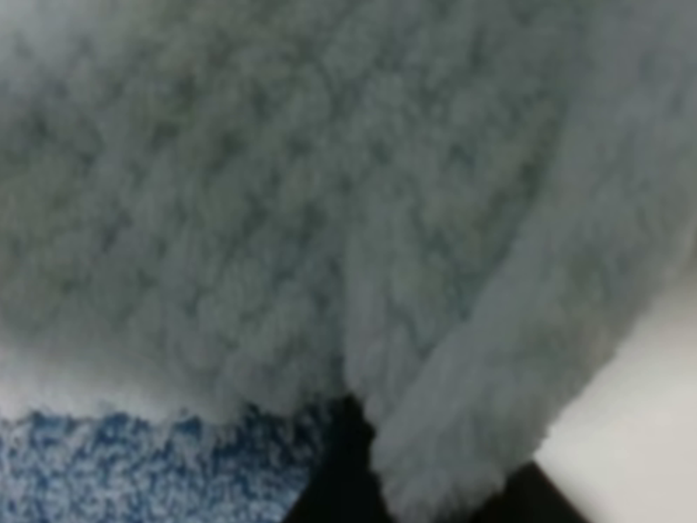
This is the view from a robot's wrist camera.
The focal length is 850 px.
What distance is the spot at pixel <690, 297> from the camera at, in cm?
Roughly 10.5 centimetres from the viewpoint.
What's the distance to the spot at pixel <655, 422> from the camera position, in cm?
Approximately 11.2 centimetres.
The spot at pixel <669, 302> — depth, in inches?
Looks like 4.2 inches.
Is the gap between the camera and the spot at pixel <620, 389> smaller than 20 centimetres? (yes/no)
Yes.
